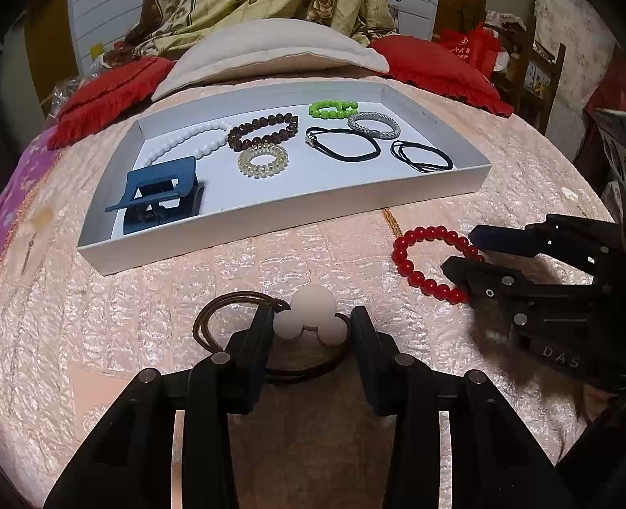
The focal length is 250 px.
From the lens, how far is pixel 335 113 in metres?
0.249

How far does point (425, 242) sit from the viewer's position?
0.521 feet

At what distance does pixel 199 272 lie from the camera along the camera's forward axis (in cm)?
13.9

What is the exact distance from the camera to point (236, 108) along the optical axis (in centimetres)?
25.7

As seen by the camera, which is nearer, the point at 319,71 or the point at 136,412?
the point at 136,412

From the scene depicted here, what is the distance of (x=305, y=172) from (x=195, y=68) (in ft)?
1.119

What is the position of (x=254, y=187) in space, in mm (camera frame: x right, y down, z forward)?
(-44, -51, 182)

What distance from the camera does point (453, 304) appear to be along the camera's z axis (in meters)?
0.131

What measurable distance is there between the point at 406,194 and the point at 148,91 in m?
0.456

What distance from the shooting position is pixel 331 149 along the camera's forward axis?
0.701ft

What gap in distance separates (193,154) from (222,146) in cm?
3.0

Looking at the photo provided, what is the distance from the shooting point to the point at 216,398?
59mm

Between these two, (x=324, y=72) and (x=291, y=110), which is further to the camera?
(x=324, y=72)

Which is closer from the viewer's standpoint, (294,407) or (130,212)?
(294,407)

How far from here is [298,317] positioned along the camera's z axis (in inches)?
4.76

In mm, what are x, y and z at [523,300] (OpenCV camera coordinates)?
(103, 23, 88)

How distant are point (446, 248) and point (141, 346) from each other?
20.4 centimetres

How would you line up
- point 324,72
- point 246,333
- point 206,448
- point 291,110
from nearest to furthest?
1. point 206,448
2. point 246,333
3. point 291,110
4. point 324,72

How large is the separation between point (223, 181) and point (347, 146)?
117 millimetres

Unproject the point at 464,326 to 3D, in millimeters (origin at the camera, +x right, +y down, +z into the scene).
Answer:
(89, 42, 123)

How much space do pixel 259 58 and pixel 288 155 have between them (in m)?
0.274

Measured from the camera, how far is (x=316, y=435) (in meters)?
0.092

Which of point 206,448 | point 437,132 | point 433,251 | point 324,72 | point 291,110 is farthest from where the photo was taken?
point 324,72
